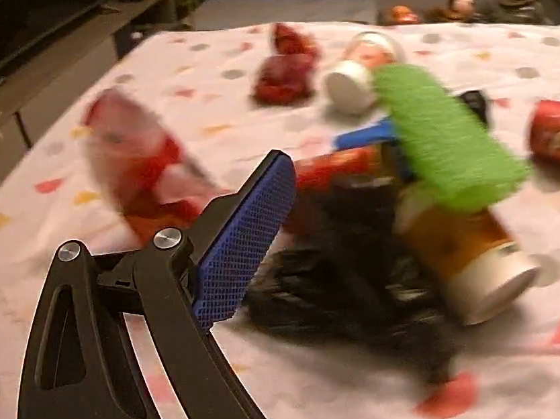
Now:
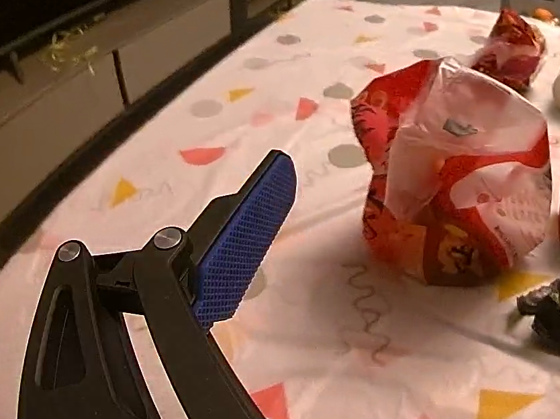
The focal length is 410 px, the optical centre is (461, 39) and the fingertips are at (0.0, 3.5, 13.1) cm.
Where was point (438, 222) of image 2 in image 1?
[157, 214]
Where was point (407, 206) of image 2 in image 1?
[122, 203]
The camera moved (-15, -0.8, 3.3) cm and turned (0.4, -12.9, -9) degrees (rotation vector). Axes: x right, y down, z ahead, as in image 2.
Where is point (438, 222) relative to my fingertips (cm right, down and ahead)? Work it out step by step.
Match in image 1: (157, 214)
Lens distortion: too large to triangulate
Depth by eye ≈ 18.1 cm
Right of the camera ≈ -1.1 cm
Down from the camera ≈ 8.7 cm
Offset = (right, down, depth) − fingertips = (-1.1, 8.7, 18.1) − (0.0, 3.5, 13.1) = (-1.1, 5.2, 5.0) cm
Is that point where the fingertips would close? no
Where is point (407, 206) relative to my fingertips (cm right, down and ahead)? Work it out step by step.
Match in image 1: (122, 203)
Lens distortion: too large to triangulate
Depth by eye ≈ 17.1 cm
Right of the camera ≈ -2.4 cm
Down from the camera ≈ 7.5 cm
Offset = (right, down, depth) − fingertips = (-2.4, 7.5, 17.1) − (0.0, 3.5, 13.1) = (-2.4, 4.0, 4.0) cm
Is that point where the fingertips would close? no
